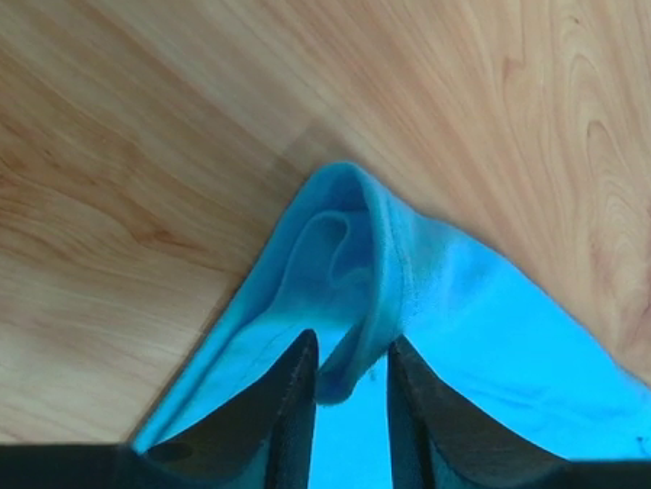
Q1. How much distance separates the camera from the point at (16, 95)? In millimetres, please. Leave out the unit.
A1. 104

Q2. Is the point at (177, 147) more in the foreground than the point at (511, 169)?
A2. yes

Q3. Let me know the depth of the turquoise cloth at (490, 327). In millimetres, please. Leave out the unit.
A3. 223

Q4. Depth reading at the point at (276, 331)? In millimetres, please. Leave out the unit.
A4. 158

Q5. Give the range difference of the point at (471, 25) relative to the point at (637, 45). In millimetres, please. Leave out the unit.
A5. -44

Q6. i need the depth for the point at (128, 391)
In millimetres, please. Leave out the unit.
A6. 146

